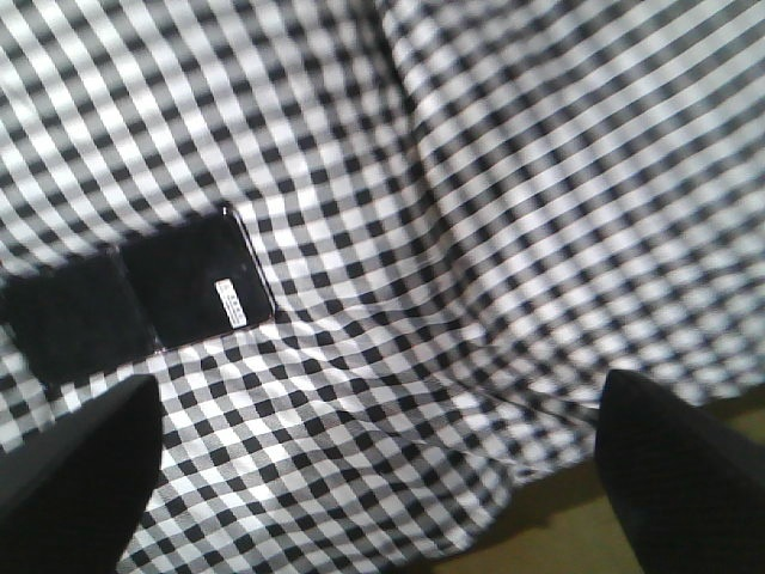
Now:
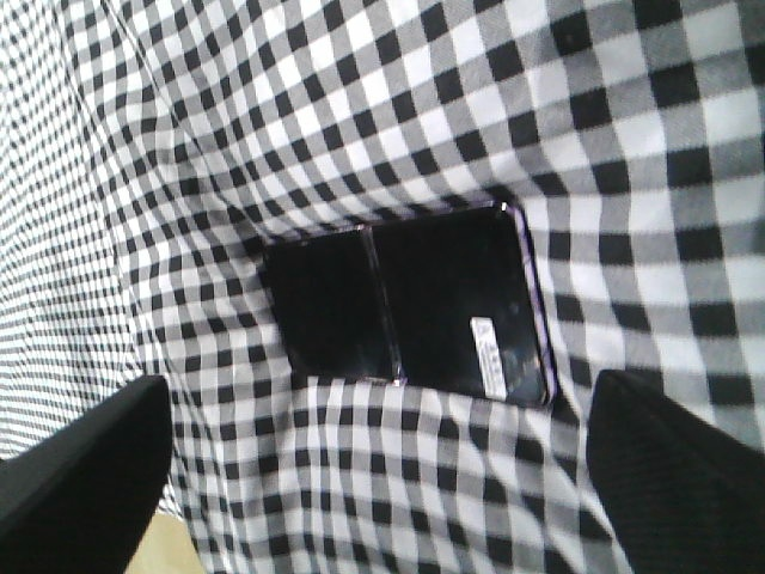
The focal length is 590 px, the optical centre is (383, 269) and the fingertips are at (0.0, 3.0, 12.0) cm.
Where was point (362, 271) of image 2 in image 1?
[113, 281]
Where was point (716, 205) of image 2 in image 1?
[333, 190]
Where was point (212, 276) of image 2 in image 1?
out of view
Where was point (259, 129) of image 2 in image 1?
out of view
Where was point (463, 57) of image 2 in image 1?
[193, 130]
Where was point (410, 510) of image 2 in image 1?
[194, 425]
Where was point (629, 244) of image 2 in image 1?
[301, 215]
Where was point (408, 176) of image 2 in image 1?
[157, 201]
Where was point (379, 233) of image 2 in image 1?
[126, 251]
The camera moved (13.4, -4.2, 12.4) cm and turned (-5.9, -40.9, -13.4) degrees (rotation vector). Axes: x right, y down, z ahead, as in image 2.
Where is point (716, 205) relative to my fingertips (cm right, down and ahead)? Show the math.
Match in image 1: (333, 190)
Lens distortion: small
Corrected for the turn = (333, 190) rotated by (5.9, 40.9, 13.4) degrees = (851, 145)
Shift in x = 851 - 716 = 135 px
Pixels from centre = 851 - 383 = 468 px
Depth = (focal length · move right - pixels from centre · move ahead) / shift = (590 · 13.4 - 468 · 12.4) / 135 = (7906 - 5803.2) / 135 = 2102.8 / 135 = 15.6 cm
Right of the camera = (x - centre x) · depth / focal length = (716 - 383) · 15.6 / 590 = 8.8 cm
Down from the camera = (y - centre y) · depth / focal length = (205 - 269) · 15.6 / 590 = -1.7 cm
From the fingertips = (right, down, depth) - fingertips = (8.8, -1.7, 15.6) - (0.0, 3.0, 12.0) = (8.8, -4.7, 3.6) cm
Would the fingertips close on that exact spot? no
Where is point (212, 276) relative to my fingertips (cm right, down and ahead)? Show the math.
Match in image 1: out of view, so can't triangulate
Estimated depth ≈ 34.6 cm
Right of the camera = (x - centre x) · depth / focal length = (212 - 383) · 34.6 / 590 = -10.0 cm
Down from the camera = (y - centre y) · depth / focal length = (276 - 269) · 34.6 / 590 = 0.4 cm
From the fingertips = (right, down, depth) - fingertips = (-10.0, 0.4, 34.6) - (0.0, 3.0, 12.0) = (-10.0, -2.6, 22.6) cm
Would the fingertips close on that exact spot? no
